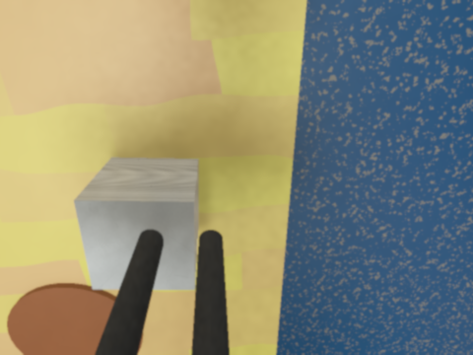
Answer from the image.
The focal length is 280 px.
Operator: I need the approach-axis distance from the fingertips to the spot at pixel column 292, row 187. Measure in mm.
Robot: 56 mm
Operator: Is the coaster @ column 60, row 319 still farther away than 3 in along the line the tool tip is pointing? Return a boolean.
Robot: false
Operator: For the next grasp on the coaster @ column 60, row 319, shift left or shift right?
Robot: left
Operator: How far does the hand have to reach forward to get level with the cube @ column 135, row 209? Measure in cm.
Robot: 0.9 cm
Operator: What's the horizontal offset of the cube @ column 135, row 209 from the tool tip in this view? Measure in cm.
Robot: 1.8 cm to the left
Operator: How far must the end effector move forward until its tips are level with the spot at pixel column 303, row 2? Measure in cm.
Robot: 5.4 cm
